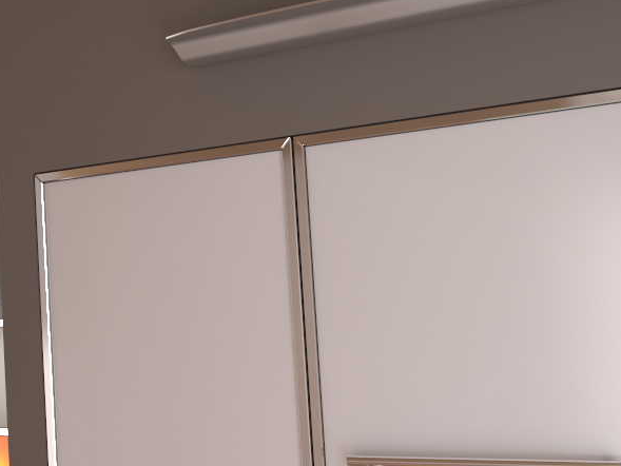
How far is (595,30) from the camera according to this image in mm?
1515

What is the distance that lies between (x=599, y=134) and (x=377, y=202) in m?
0.38

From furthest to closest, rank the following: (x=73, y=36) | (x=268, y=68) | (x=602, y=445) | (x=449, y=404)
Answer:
(x=73, y=36) → (x=268, y=68) → (x=449, y=404) → (x=602, y=445)

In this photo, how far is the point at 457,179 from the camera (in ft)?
5.25

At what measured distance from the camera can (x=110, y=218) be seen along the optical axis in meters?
1.87

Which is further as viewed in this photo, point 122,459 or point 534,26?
point 122,459

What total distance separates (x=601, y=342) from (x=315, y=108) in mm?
630

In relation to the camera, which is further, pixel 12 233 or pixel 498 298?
pixel 12 233

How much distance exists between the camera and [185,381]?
5.88 feet

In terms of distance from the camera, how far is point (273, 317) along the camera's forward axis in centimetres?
172

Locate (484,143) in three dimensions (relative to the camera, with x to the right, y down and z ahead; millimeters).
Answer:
(289, -148, 1585)

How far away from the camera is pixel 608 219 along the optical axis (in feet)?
4.93

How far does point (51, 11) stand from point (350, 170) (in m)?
0.76

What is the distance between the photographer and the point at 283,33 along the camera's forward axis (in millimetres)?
1655

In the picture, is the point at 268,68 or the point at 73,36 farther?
the point at 73,36

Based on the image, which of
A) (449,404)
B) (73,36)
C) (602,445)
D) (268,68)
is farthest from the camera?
(73,36)

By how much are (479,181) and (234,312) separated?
20.2 inches

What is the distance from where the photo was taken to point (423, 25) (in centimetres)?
163

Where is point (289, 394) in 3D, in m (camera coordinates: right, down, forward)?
(-0.04, 0.30, 1.71)

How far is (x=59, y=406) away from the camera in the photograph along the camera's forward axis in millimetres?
1906

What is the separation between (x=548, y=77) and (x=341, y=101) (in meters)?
0.36

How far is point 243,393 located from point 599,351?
0.64 m

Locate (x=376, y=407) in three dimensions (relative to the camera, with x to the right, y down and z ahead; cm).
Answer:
(12, 30, 164)
